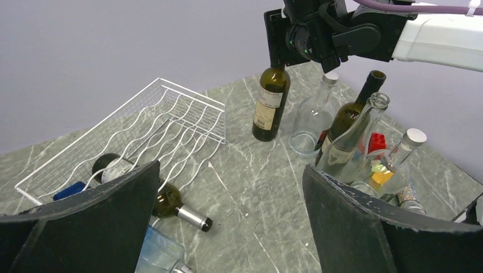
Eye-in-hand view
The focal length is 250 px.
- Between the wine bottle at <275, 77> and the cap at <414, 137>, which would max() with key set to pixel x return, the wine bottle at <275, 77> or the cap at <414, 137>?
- The cap.
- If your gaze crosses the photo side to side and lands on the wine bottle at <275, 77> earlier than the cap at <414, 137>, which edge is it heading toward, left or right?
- Right.
